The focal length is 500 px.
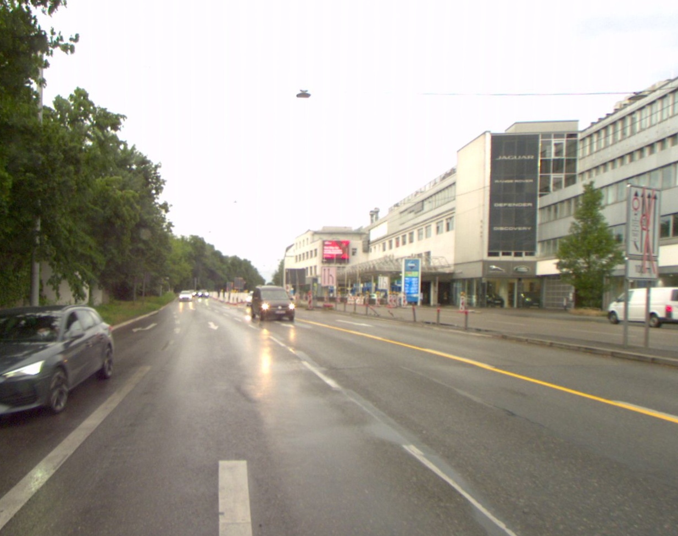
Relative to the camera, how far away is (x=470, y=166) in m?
64.7

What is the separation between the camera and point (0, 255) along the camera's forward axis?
48.6 feet

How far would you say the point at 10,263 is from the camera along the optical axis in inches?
647

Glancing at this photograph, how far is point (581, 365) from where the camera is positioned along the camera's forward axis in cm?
1199

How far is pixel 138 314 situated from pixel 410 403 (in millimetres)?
26765

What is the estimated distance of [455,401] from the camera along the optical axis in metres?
7.68

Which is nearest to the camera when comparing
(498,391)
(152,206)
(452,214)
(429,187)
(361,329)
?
(498,391)

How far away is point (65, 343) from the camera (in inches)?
279

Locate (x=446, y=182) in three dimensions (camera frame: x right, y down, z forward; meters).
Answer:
(12.87, -11.04, 72.82)

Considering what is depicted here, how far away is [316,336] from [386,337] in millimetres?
2314

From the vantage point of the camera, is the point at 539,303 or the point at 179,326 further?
the point at 539,303

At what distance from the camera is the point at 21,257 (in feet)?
55.8

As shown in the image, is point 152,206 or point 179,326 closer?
point 179,326

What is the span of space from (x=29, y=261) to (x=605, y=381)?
18347 mm

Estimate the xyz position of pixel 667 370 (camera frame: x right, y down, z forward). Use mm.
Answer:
(5921, 2007, 11249)

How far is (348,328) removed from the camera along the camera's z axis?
21.0 metres

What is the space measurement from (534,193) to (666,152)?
18140mm

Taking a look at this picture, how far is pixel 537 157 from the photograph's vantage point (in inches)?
2396

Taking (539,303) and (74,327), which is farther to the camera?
(539,303)

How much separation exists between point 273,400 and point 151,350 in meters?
7.37

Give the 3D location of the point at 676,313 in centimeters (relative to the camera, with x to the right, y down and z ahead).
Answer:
(1427, 216, 2668)

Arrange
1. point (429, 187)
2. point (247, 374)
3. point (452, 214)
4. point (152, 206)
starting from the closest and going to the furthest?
point (247, 374)
point (152, 206)
point (452, 214)
point (429, 187)

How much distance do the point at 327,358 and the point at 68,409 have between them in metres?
6.60
